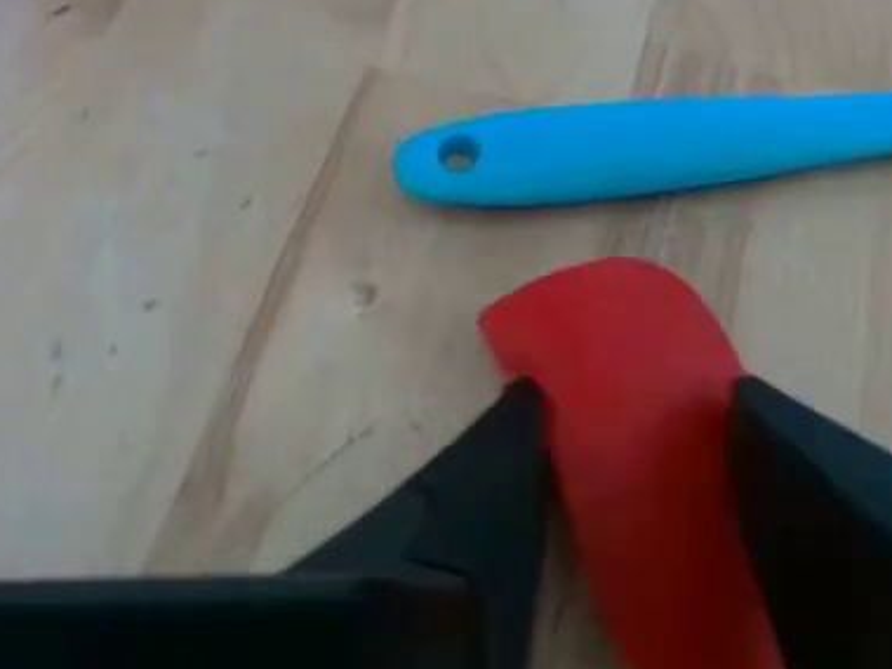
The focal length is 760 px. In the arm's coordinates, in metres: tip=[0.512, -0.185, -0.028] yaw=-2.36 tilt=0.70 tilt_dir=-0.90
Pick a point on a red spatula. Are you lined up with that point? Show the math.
Red spatula: at (627, 408)
Going straight down, the gripper lands at: (627, 406)
Offset right in the picture ≈ -0.003 m
Offset up in the picture ≈ -0.003 m
Picture right, in the arm's axes = (cos(yaw), sin(yaw)) = (cos(-2.36), sin(-2.36)) = (-0.710, -0.704)
Picture up, in the arm's axes = (-sin(yaw), cos(yaw)) = (0.704, -0.710)
Move = offset right × picture right + offset up × picture up = -0.003 × (-0.710, -0.704) + (-0.003) × (0.704, -0.710) = (0.000, 0.004) m
Goal = tip + move = (0.512, -0.185) + (0.000, 0.004) = (0.512, -0.181) m
Distance to move = √(0.000² + 0.004²) = 0.004 m
Lined up (within 0.02 m)? 0.004 < 0.02, so yes
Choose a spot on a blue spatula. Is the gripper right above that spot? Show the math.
Blue spatula: at (810, 126)
Going straight down, the gripper lands at: (627, 406)
Offset right in the picture ≈ 0.025 m
Offset up in the picture ≈ 0.038 m
Picture right, in the arm's axes = (cos(yaw), sin(yaw)) = (cos(-2.36), sin(-2.36)) = (-0.710, -0.704)
Picture up, in the arm's axes = (-sin(yaw), cos(yaw)) = (0.704, -0.710)
Move = offset right × picture right + offset up × picture up = 0.025 × (-0.710, -0.704) + 0.038 × (0.704, -0.710) = (0.009, -0.045) m
Goal = tip + move = (0.512, -0.185) + (0.009, -0.045) = (0.521, -0.230) m
Distance to move = √(0.009² + (-0.045)²) = 0.046 m
Lined up (within 0.02 m)? 0.046 ≥ 0.02, so no
